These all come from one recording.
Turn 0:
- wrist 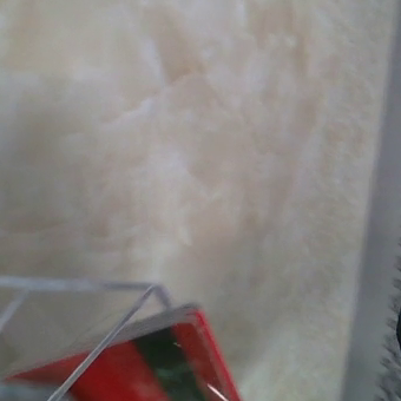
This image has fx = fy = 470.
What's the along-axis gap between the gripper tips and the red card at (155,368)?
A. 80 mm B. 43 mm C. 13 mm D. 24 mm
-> C
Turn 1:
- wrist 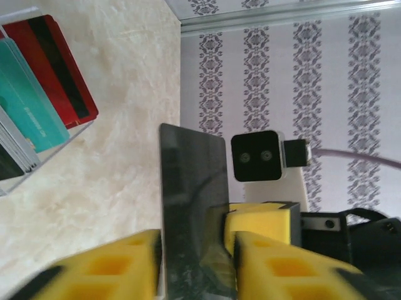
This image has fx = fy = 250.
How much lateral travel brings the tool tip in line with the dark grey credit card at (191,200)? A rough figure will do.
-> 3 mm left
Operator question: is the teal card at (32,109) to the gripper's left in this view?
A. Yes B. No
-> A
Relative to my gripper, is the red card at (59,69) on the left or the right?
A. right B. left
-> B
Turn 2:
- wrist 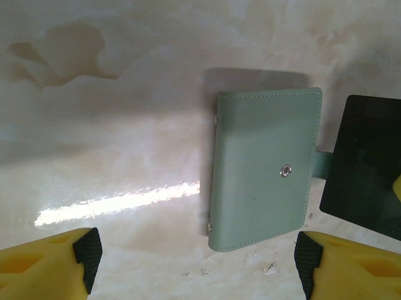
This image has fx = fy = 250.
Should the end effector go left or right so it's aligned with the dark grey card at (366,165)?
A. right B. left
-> A
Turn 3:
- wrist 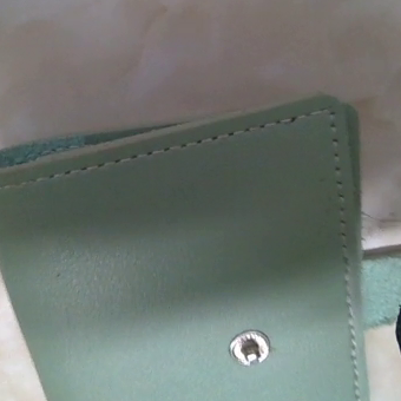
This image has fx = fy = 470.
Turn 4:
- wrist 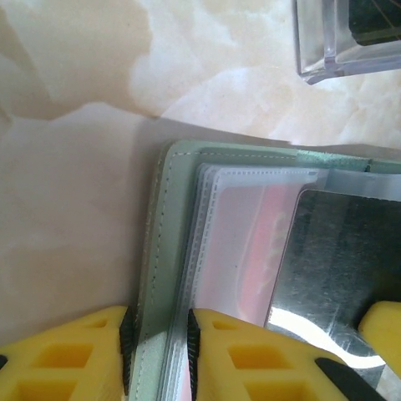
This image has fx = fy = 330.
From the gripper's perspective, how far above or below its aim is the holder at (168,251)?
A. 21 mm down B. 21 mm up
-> B
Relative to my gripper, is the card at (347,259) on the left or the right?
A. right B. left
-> A
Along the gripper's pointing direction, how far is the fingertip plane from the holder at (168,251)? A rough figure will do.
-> 6 mm
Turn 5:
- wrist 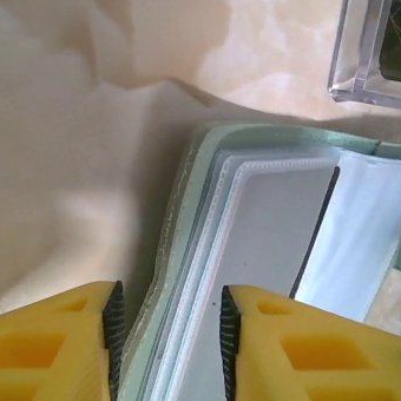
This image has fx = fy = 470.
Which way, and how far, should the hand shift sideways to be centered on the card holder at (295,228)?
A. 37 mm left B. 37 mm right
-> B
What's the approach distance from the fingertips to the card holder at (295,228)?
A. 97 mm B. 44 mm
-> B
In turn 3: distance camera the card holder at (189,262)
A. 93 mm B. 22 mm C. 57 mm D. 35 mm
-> A
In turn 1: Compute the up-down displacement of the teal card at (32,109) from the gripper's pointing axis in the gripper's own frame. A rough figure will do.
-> 19 mm up
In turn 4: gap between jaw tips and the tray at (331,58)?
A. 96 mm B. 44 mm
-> A
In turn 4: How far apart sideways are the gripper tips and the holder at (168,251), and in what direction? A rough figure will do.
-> 2 mm right
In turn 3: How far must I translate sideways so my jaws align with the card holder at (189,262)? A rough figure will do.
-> 3 mm right
